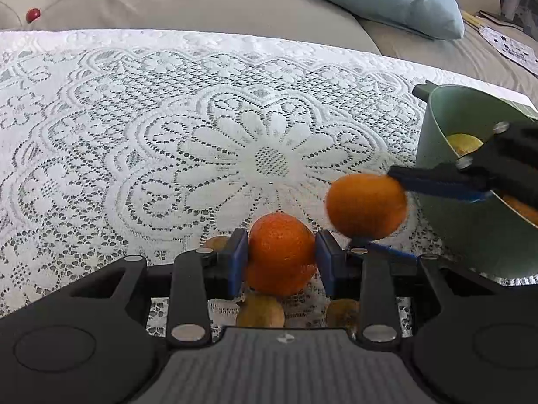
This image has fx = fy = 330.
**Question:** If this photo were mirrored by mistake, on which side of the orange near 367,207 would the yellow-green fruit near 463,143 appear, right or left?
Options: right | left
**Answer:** left

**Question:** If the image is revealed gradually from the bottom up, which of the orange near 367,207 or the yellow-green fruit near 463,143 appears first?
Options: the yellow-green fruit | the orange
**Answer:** the orange

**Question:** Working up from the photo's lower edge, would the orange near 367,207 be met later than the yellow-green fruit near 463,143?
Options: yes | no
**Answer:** no

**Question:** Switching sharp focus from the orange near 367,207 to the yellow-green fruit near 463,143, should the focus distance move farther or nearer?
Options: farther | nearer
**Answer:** farther

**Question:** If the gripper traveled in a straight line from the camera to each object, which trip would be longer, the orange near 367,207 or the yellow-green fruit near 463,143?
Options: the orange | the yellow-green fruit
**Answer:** the yellow-green fruit

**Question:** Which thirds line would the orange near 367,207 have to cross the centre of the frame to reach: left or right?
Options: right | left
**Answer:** left

